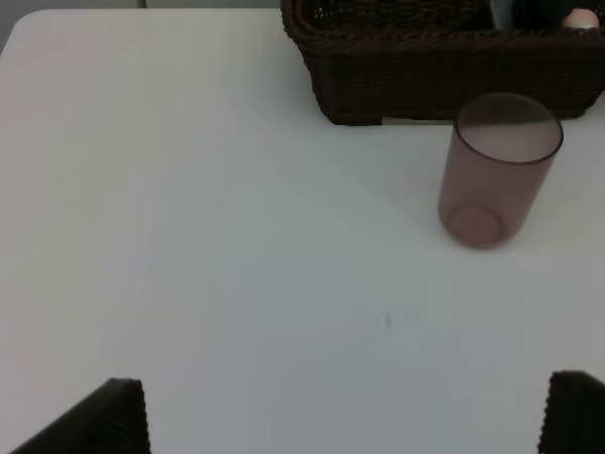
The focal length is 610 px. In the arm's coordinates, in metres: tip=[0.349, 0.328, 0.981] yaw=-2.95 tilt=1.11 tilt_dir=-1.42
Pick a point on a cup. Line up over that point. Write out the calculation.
Cup: pixel (497, 169)
Spot straight below the gripper: below the picture
Offset right in the picture ~ 0.112 m
Offset up in the picture ~ 0.218 m
Picture right, in the arm's axes = (cos(yaw), sin(yaw)) = (cos(-2.95), sin(-2.95)) = (-0.982, -0.190)
Picture up, in the arm's axes = (-sin(yaw), cos(yaw)) = (0.190, -0.982)
Move = offset right * picture right + offset up * picture up = 0.112 * (-0.982, -0.190) + 0.218 * (0.190, -0.982) = (-0.069, -0.235) m
New position = tip + move = (0.349, 0.328) + (-0.069, -0.235) = (0.280, 0.093) m
Length of the move = sqrt((-0.069)**2 + (-0.235)**2) = 0.245 m
Lined up before moving (within 0.02 m)? 0.245 >= 0.02, so no
